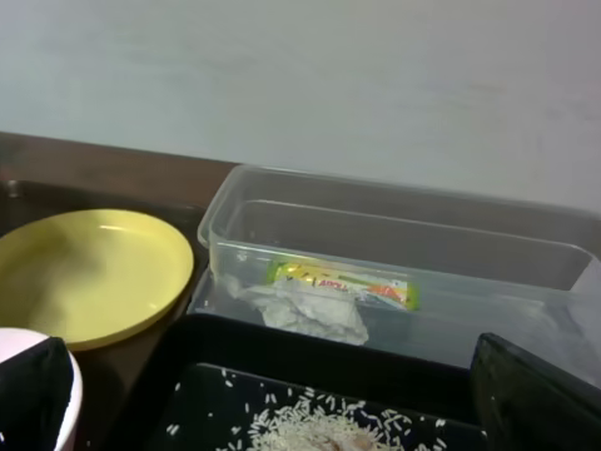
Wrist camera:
- How far does the arm still need to advance before the fingertips are even with the black tray seen at column 273, row 361?
- 147 mm
- How far does the arm still need to advance before the fingertips are even with the yellow plate seen at column 79, row 279?
- 234 mm
- left/right distance from the fingertips to the black tray seen at column 273, row 361
- 7 mm to the right
- To center the gripper on the yellow plate seen at column 79, row 279, go left or right?
- Left
